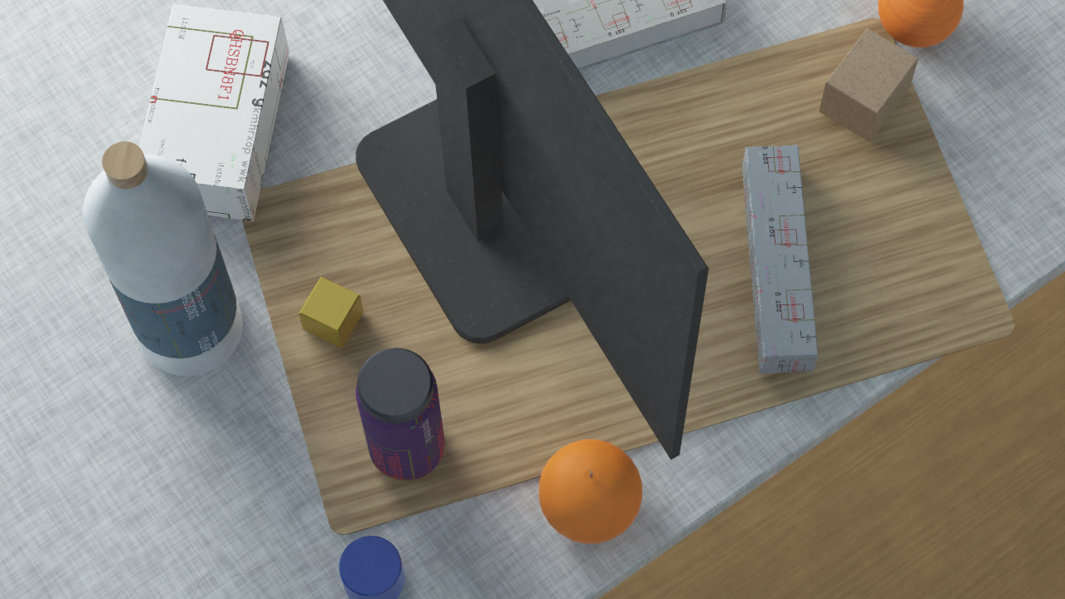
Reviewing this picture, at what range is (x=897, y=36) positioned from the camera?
1914 mm

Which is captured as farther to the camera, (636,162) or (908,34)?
(908,34)

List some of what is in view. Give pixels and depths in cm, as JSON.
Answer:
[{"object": "cube", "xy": [331, 312], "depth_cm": 181.2}]

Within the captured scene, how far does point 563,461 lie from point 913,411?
102.1 centimetres

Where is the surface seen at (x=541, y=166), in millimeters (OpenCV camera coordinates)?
(6, -98, 1640)

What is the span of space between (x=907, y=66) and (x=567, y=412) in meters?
0.413

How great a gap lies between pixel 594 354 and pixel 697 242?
0.135 meters

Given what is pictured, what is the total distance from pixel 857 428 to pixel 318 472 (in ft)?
3.340

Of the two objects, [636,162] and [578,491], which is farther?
[578,491]

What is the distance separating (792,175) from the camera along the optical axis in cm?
185.6

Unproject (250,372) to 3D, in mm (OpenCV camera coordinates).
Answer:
(-233, 60, 1836)

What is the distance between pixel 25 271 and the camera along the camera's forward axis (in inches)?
73.75

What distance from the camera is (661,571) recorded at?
8.467ft

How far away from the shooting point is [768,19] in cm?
196.1

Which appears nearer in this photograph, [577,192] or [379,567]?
[577,192]

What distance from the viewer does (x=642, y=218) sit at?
4.741 feet

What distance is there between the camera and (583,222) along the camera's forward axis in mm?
1602

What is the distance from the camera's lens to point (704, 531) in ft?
8.528
